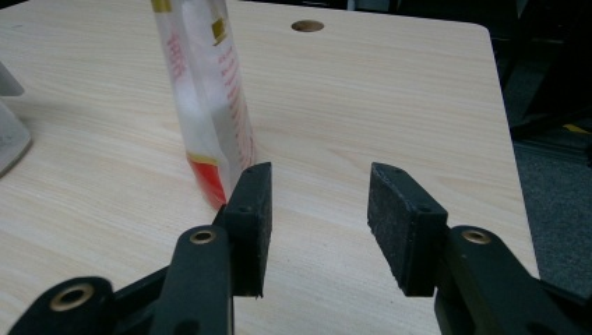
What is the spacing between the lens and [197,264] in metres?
0.060

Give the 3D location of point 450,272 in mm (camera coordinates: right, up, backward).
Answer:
(36, -24, -69)

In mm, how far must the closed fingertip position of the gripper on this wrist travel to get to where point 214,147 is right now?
61

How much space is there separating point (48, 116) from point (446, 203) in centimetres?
37.0

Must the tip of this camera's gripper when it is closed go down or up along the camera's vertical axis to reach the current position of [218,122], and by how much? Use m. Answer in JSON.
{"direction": "up", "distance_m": 0.027}

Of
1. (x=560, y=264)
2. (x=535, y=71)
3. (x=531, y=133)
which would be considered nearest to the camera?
(x=560, y=264)

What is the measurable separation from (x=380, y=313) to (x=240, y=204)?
0.125 metres

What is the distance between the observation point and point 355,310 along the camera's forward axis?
16.3 centimetres

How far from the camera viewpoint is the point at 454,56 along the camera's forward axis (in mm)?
369

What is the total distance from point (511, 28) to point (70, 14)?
1169mm

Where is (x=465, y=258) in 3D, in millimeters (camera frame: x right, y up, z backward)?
(35, -19, -61)

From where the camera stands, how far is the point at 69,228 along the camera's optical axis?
0.672 ft

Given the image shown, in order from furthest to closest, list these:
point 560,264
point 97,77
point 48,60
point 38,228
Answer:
point 560,264, point 48,60, point 97,77, point 38,228

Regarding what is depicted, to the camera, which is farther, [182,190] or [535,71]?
[535,71]

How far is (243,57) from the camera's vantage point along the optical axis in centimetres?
37.9

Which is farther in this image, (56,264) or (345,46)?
(345,46)

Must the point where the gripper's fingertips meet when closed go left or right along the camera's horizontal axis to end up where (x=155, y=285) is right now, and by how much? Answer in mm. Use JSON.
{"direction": "left", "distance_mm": 39}

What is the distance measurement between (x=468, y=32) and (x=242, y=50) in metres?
0.312

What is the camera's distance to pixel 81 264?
0.185 m

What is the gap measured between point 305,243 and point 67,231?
0.525ft

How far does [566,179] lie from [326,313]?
124.8 cm

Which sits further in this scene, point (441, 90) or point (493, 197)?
point (441, 90)

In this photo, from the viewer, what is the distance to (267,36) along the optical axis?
16.62 inches

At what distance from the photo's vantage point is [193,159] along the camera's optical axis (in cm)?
16.5

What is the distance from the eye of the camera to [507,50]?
0.995 meters

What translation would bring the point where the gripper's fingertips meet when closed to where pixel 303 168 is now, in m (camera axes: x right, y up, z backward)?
(-0.002, 0.006, -0.128)

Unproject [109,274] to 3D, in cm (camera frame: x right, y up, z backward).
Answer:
(-11.1, -6.4, -18.0)
